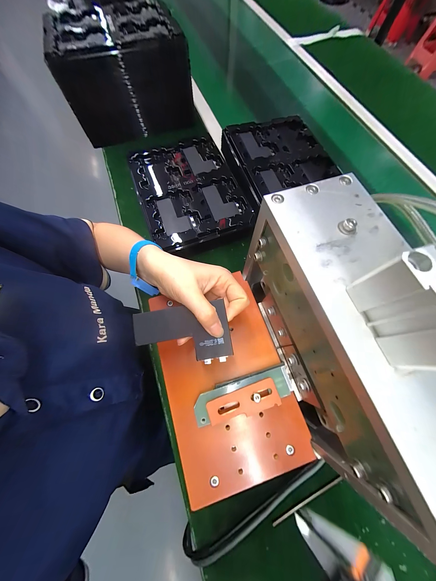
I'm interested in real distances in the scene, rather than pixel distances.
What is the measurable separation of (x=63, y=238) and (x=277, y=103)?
81.8 cm

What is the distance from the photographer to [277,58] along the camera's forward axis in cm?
70.0

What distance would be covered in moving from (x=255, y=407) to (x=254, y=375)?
0.102 feet

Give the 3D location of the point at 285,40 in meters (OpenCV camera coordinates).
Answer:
(0.260, -0.965, 0.737)

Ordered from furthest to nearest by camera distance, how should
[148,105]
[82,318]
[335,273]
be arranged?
[148,105] → [82,318] → [335,273]

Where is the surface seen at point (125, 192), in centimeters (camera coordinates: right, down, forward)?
(-23.7, -25.1, 48.9)

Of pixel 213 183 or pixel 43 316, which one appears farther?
pixel 213 183

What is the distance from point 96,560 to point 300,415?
46.9cm

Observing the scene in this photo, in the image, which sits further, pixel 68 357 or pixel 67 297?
pixel 67 297

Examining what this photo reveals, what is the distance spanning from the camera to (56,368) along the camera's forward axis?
0.543ft

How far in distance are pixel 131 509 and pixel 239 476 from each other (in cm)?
40.3

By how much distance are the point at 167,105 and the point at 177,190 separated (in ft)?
1.257

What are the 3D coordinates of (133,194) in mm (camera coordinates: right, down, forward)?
(-216, -244, 486)

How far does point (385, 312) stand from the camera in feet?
0.334

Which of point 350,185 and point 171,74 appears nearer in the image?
point 350,185

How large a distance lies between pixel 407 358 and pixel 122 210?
1.916 feet

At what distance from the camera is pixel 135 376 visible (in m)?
0.227

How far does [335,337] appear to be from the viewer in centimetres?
11.4

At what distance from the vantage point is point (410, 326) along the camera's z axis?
3.59 inches

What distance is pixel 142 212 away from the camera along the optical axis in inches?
19.42

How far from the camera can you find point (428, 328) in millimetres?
83

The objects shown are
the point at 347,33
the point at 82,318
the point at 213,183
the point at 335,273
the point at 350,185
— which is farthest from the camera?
the point at 347,33

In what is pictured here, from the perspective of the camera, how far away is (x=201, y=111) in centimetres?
65.1
